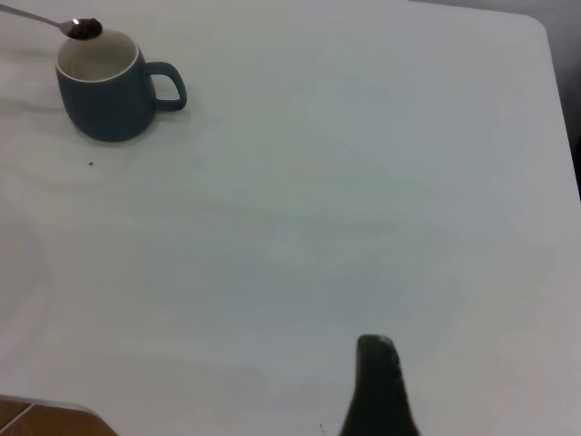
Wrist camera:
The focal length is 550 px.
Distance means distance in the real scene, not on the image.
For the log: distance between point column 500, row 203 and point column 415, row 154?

Just about 10.3 cm.

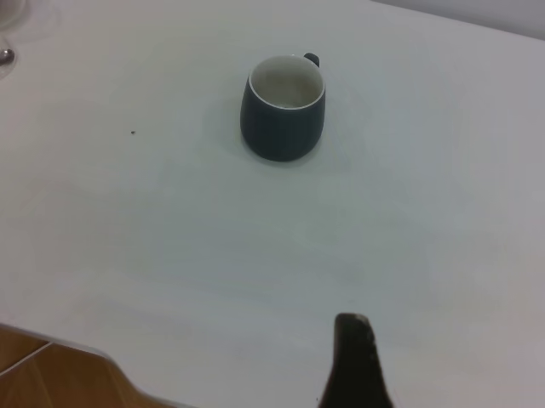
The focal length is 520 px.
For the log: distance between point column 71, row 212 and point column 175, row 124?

Just about 15.8 cm.

